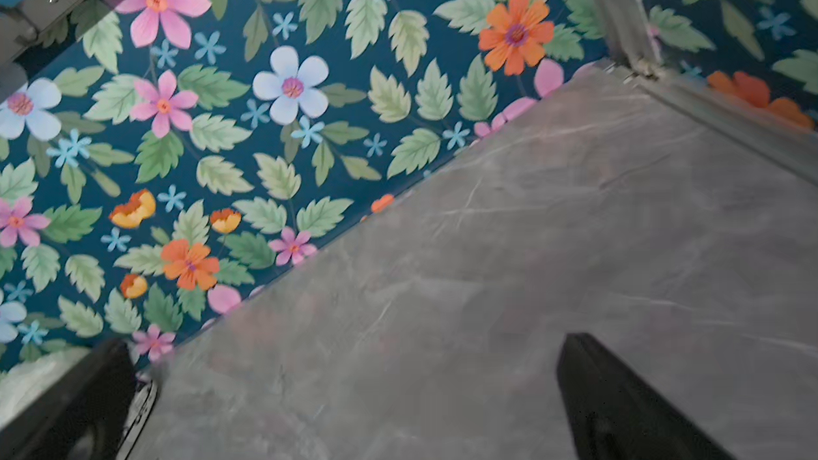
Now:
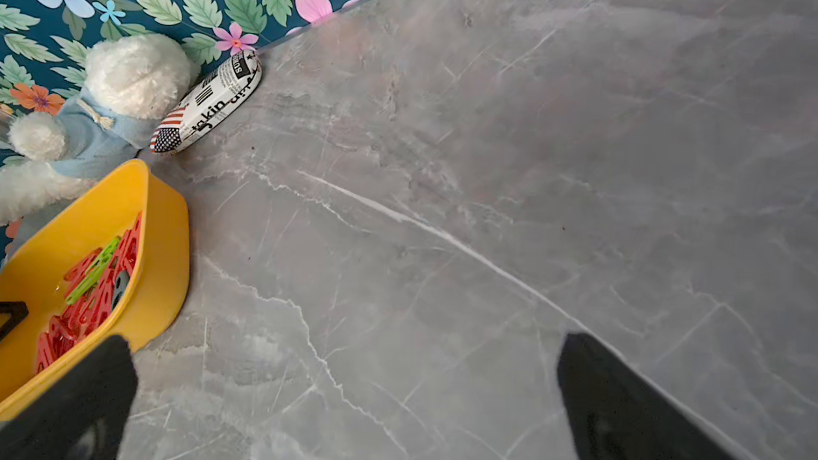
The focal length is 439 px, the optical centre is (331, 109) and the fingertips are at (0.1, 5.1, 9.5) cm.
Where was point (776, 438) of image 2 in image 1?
out of view
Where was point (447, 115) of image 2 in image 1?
[320, 390]
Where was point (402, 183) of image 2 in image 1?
out of view
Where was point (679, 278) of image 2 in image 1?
out of view
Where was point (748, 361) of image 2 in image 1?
out of view
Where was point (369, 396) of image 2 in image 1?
out of view
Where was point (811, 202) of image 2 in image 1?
[541, 422]
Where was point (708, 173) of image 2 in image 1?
[484, 410]
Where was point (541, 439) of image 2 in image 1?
out of view
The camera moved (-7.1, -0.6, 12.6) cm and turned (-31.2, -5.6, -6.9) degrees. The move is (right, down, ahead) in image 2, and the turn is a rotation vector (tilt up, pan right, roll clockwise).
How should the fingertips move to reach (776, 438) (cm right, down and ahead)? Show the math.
In image 1: out of view, so can't triangulate
Depth ≈ 17.6 cm
Right of the camera ≈ 17.9 cm
Down from the camera ≈ 12.4 cm
From the fingertips = (right, down, depth) − fingertips = (17.9, 12.4, 17.6) − (0.1, 5.1, 9.5) = (17.8, 7.3, 8.1) cm
Between the fingers? no
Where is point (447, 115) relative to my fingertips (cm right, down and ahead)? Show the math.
In image 1: (320, 390)
Lens distortion: small
Without the rotation = (320, 390) rotated by (31.2, 5.6, 6.9) degrees = (347, 120)
Shift in x = 347 − 447 = -100 px
Pixels from centre = 347 − 331 = 16 px
Depth = (focal length × move right − pixels from centre × move ahead) / shift = (439 × (-7.1) − 16 × 12.6) / (-100) = (-3116.9 − 201.6) / (-100) = -3318.5 / (-100) = 33.2 cm
Right of the camera = (x − centre x) × depth / focal length = (447 − 331) × 33.2 / 439 = 8.8 cm
Down from the camera = (y − centre y) × depth / focal length = (115 − 109) × 33.2 / 439 = 0.5 cm
From the fingertips = (right, down, depth) − fingertips = (8.8, 0.5, 33.2) − (0.1, 5.1, 9.5) = (8.7, -4.6, 23.7) cm
Between the fingers? no
